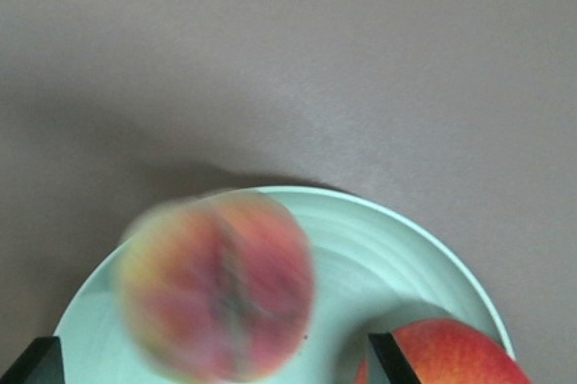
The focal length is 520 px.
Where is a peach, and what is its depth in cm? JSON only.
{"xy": [214, 275], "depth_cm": 19.9}
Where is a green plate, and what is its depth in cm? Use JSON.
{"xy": [386, 275], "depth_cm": 25.5}
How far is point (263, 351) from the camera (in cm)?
20.4
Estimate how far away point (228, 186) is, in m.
0.26
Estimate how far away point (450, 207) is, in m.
0.26
